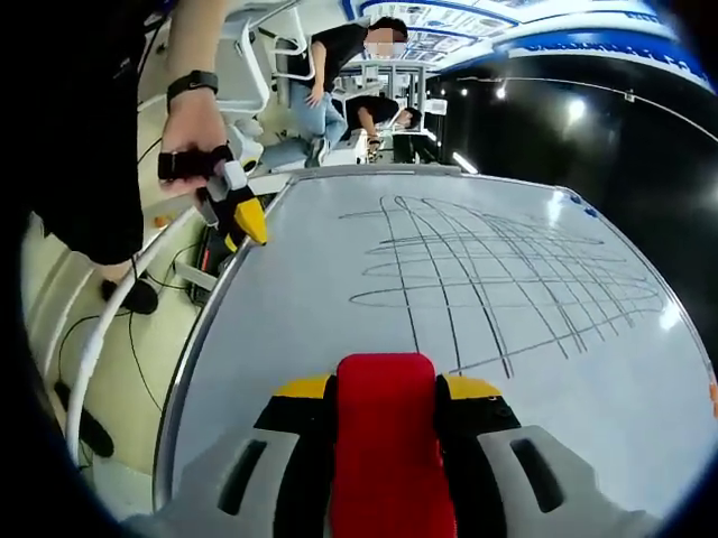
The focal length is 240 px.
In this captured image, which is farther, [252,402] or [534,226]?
[534,226]

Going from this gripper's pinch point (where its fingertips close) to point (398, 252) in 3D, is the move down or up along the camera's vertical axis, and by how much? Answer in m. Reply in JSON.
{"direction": "up", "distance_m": 0.073}

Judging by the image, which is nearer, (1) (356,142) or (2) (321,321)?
(2) (321,321)

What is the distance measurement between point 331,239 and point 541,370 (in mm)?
223

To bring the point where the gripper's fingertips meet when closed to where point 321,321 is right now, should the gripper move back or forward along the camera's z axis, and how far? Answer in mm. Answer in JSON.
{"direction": "forward", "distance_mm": 36}

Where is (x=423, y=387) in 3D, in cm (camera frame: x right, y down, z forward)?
(2.0, 5.3, 9.9)

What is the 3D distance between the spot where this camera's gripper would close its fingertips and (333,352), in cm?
4.4

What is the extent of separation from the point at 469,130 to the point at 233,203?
4.16m

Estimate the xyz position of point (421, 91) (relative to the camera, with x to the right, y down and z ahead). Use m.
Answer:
(0.765, -3.326, 3.398)

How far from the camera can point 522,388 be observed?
118mm

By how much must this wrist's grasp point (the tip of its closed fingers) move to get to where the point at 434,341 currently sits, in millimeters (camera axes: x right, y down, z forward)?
(25, -9, 22)

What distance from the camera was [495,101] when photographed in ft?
8.15

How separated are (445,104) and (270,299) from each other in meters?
4.99

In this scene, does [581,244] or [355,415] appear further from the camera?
[581,244]

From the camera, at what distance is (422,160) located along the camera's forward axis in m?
4.71

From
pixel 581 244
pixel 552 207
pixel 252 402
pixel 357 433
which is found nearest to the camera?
pixel 357 433

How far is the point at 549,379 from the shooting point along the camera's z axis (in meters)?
0.12

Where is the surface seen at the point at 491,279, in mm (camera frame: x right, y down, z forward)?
(99, 7, 193)

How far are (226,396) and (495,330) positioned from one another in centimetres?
19.1

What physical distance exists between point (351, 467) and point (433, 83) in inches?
227.08

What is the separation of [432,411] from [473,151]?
403.9 cm

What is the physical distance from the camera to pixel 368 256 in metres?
0.22

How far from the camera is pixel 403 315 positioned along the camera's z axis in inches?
6.55

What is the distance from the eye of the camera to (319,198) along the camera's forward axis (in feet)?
1.06

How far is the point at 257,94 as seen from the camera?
48.7cm

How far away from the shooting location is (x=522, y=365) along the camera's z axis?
5.09 inches

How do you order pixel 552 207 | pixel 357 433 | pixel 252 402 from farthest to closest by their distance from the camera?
pixel 552 207 > pixel 252 402 > pixel 357 433
